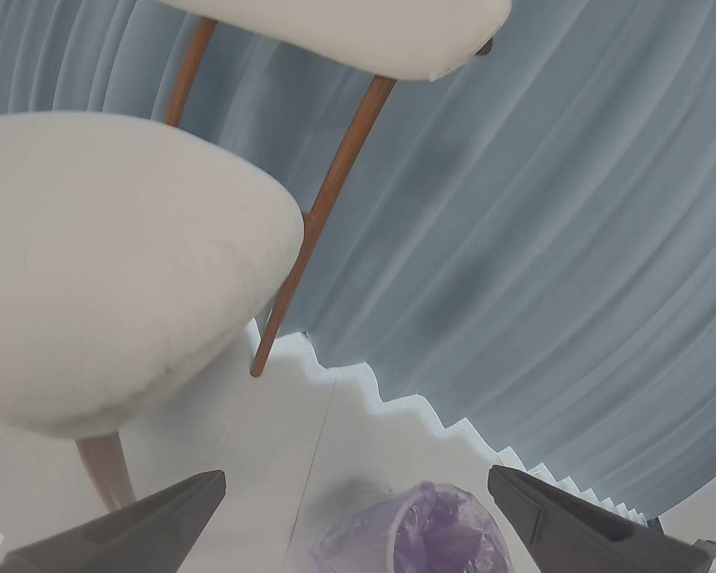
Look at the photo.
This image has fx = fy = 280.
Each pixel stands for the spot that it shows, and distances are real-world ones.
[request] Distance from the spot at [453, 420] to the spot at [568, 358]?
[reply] ~36.3 centimeters
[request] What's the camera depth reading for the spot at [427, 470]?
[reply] ~62.6 centimeters
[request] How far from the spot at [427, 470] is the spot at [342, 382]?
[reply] ~32.9 centimeters
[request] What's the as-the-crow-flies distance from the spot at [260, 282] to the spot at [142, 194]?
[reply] ~10.3 centimeters
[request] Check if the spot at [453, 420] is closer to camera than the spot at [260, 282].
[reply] no
